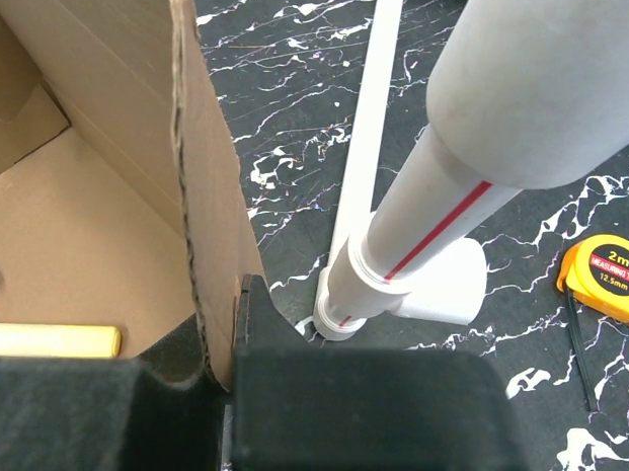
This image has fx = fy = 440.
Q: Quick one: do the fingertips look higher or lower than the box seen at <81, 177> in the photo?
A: The fingertips are lower in the photo.
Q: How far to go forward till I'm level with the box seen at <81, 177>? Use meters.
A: 0.197 m or so.
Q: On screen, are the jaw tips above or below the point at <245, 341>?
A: In the photo, the jaw tips are above the point at <245, 341>.
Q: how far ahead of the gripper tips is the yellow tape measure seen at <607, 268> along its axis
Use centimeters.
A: 10.0 cm ahead.
